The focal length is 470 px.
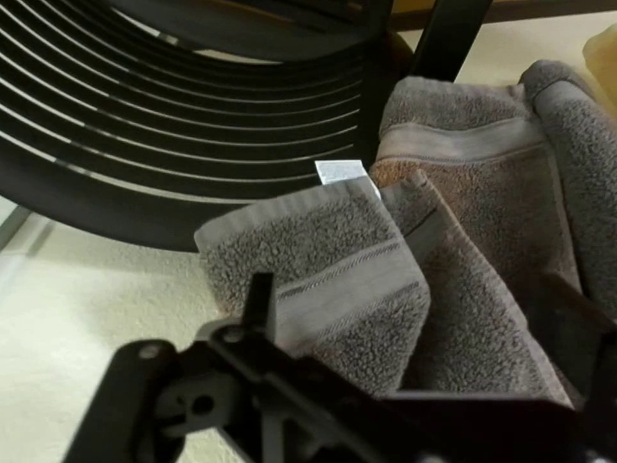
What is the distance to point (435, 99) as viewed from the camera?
0.455 m

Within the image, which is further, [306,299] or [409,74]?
[409,74]

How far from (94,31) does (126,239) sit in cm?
30.1

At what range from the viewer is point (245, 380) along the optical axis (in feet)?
0.333

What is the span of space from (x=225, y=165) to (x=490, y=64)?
0.663 m

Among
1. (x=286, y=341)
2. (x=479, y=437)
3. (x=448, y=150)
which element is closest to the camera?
(x=479, y=437)

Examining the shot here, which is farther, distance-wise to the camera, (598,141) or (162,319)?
(162,319)

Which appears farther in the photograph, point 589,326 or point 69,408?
point 69,408

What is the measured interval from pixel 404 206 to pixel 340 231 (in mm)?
117

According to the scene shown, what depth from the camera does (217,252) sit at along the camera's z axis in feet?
0.898

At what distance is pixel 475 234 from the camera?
401mm

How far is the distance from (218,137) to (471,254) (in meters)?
0.334

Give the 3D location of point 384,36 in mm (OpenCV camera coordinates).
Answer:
(107, -274, 662)

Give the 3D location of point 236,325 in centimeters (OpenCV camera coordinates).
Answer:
(-1.8, 2.4, 11.9)

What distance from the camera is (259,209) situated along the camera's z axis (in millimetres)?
289

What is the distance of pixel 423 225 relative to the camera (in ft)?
1.202

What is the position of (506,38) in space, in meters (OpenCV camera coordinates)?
(0.421, -0.412, 0.999)

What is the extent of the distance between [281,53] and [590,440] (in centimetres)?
67.8

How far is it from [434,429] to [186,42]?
0.724 meters

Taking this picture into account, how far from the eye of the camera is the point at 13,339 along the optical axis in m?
0.528

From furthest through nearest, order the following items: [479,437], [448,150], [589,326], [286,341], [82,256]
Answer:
[82,256]
[448,150]
[286,341]
[589,326]
[479,437]

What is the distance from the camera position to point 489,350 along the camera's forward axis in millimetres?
274

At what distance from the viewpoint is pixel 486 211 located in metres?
0.411
